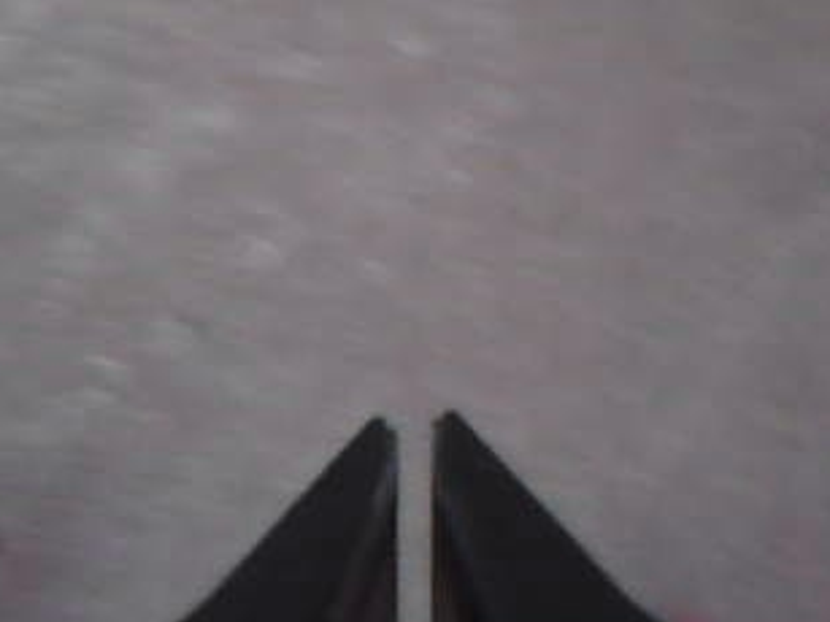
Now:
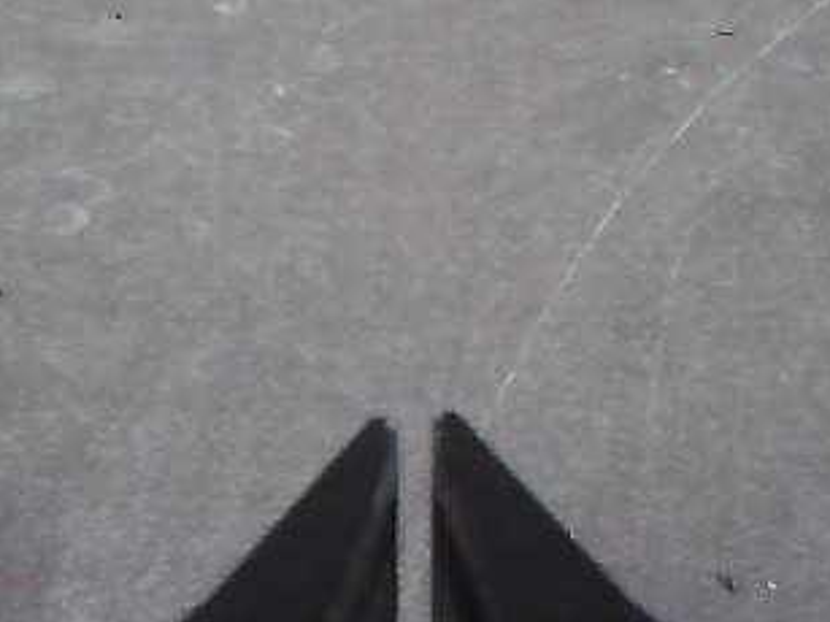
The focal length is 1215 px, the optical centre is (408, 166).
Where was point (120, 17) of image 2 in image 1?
[312, 53]
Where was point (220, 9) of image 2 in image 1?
[406, 48]
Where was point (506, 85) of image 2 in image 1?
[679, 138]
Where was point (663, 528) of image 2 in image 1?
[811, 608]
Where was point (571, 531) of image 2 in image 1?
[719, 602]
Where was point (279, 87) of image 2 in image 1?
[458, 130]
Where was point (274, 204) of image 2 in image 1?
[446, 248]
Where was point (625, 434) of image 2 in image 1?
[779, 508]
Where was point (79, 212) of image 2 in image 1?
[268, 246]
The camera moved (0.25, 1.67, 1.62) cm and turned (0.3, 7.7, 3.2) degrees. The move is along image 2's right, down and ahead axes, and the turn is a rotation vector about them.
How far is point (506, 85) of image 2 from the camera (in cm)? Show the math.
Match in image 1: (679, 138)
Lens distortion: small
Corrected for the turn = (679, 138) rotated by (-0.3, -7.7, -3.2) degrees = (510, 135)
Parallax in y = 135 - 85 = 50 px
Pixels from centre = 135 - 166 = -31 px
Depth = (focal length · move down - pixels from centre · move ahead) / parallax = (1215 · 1.67 - (-31) · 1.62) / 50 = (2029.05 - (-50.22)) / 50 = 2079.27 / 50 = 41.6 cm
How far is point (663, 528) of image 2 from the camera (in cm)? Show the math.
Match in image 1: (811, 608)
Lens distortion: small
Corrected for the turn = (811, 608) rotated by (-0.3, -7.7, -3.2) degrees = (660, 581)
Parallax in y = 581 - 528 = 53 px
Pixels from centre = 581 - 166 = 415 px
Depth = (focal length · move down - pixels from centre · move ahead) / parallax = (1215 · 1.67 - 415 · 1.62) / 53 = (2029.05 - 672.3) / 53 = 1356.75 / 53 = 25.6 cm
